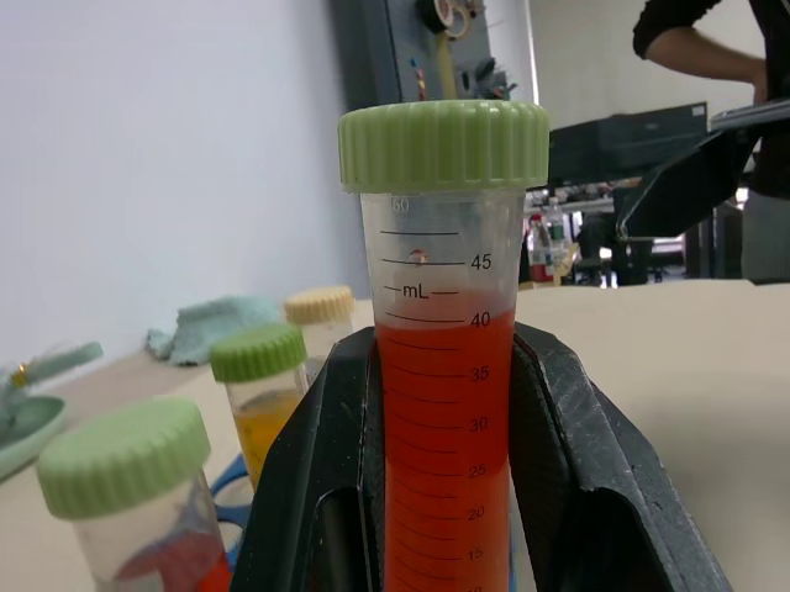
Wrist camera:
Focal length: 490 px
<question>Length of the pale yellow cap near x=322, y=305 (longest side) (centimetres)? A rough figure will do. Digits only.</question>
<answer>3</answer>
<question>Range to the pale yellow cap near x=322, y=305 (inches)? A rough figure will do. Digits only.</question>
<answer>9</answer>
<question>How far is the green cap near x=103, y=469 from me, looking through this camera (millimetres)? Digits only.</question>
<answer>98</answer>
